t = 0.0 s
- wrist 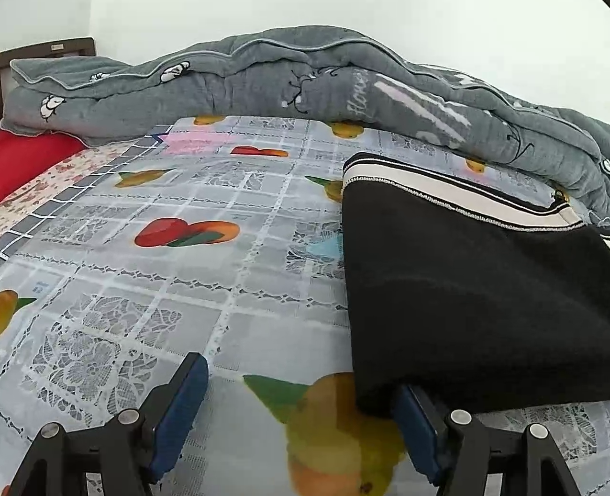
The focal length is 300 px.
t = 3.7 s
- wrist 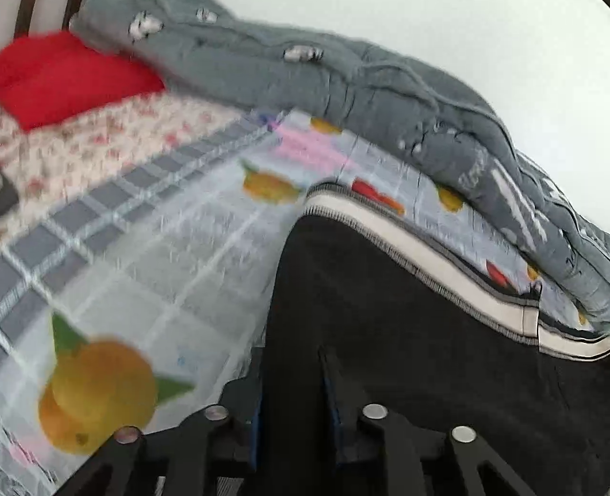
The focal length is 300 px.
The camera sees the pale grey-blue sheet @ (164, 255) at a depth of 17.1 centimeters.
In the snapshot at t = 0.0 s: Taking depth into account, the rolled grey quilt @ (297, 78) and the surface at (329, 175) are 28.4 centimeters apart.
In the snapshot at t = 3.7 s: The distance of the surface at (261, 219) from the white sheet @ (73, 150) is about 21.6 centimeters.
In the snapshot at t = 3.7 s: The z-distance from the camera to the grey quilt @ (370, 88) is 46.9 centimeters.
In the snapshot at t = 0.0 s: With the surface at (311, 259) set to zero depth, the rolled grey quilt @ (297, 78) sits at 29.6 centimeters.
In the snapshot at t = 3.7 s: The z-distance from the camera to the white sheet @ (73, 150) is 22.1 centimeters.
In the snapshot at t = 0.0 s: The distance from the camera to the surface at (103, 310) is 13.6 centimeters.
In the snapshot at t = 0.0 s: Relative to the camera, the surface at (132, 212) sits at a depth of 23.6 centimeters.
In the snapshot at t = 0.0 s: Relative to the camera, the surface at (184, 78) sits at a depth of 48.2 centimeters.
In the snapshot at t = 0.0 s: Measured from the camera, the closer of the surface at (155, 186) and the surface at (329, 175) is the surface at (155, 186).
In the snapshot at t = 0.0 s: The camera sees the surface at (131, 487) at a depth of 3.9 centimeters.
